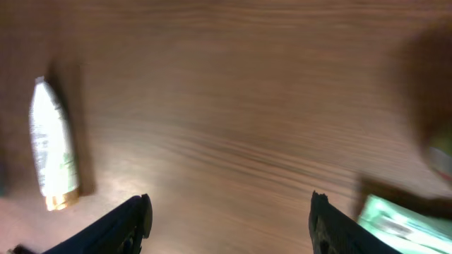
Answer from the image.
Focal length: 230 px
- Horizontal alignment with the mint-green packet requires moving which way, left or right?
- Right.
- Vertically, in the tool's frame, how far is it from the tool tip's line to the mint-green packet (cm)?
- 9.3 centimeters down.
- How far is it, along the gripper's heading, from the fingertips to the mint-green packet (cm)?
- 6.8 centimeters.
